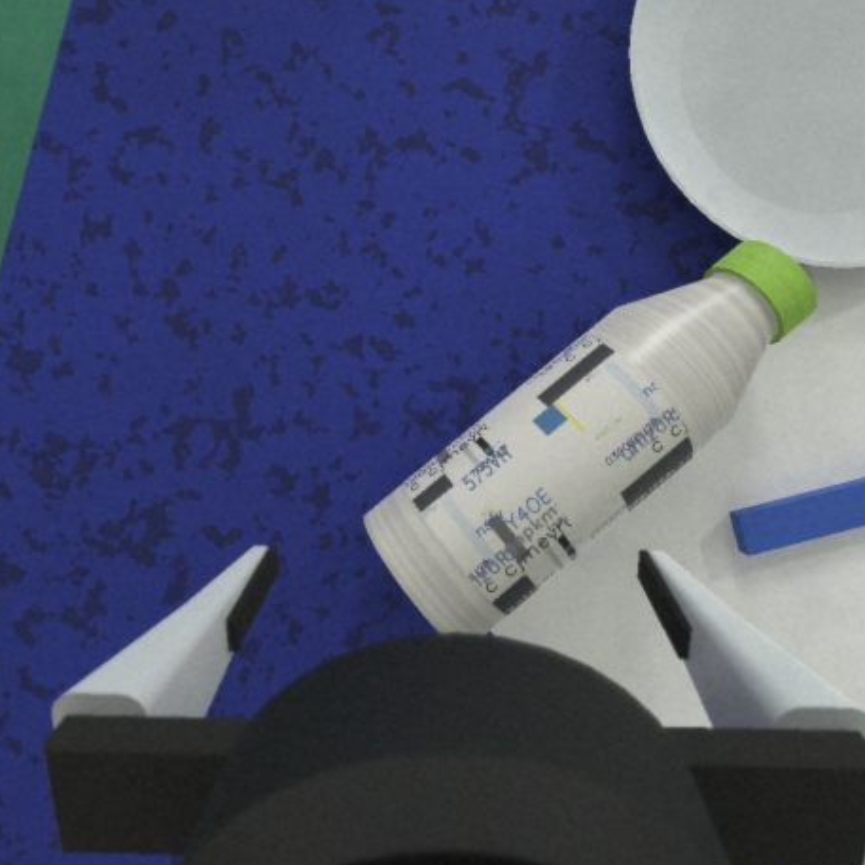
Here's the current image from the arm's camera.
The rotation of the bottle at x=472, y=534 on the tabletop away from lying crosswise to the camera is 39 deg.
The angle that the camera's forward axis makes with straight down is 3 deg.
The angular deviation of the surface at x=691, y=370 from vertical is 89 deg.
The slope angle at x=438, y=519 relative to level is 32 deg.
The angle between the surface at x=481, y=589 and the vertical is 69 deg.
